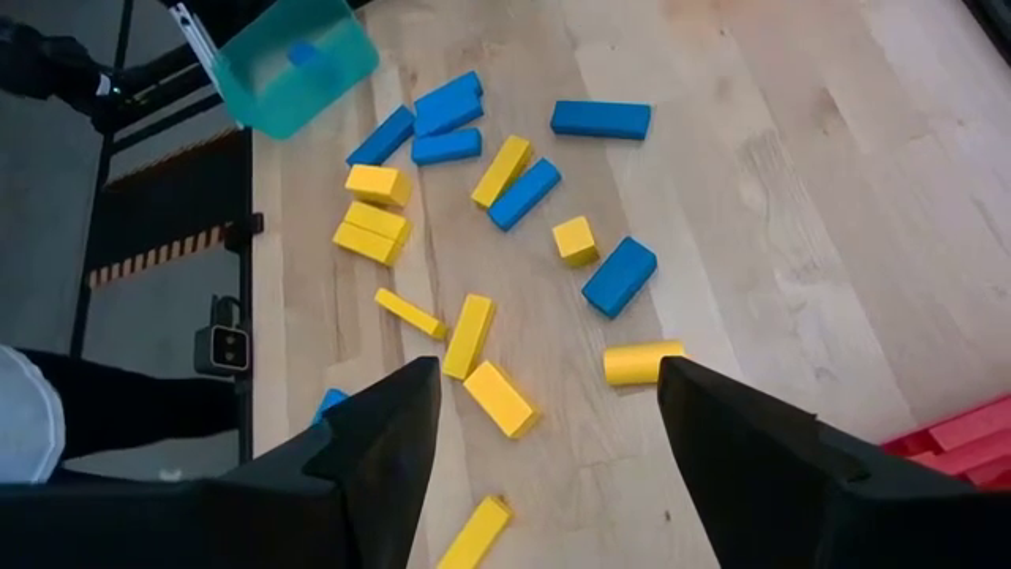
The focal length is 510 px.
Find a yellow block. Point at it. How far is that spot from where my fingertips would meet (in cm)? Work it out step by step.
Where the fingertips would meet: at (556, 374), depth ≈ 10.9 cm
Yellow block: at (514, 155), depth ≈ 49.6 cm
Forward = object depth - fingertip depth = 49.6 - 10.9 = 38.7 cm
Right of the fingertips ≈ -0.4 cm
Down from the fingertips ≈ -14.6 cm
Total distance = √(forward² + right² + down²) = √(38.7² + (-0.4)² + (-14.6)²) = 41.4 cm
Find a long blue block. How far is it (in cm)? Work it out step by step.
Pixel: (602, 119)
Edges: (553, 115), (648, 122)
Size in pixels = √((648 - 553)² + (122 - 115)²) = 95 px
Real size ≈ 9.0 cm
Distance from the camera = focal length × real size / size in pixels = 510 × 9.0 / 95 = 48.3 cm
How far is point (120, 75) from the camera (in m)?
0.753
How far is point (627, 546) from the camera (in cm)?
37.9
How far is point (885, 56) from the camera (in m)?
0.417
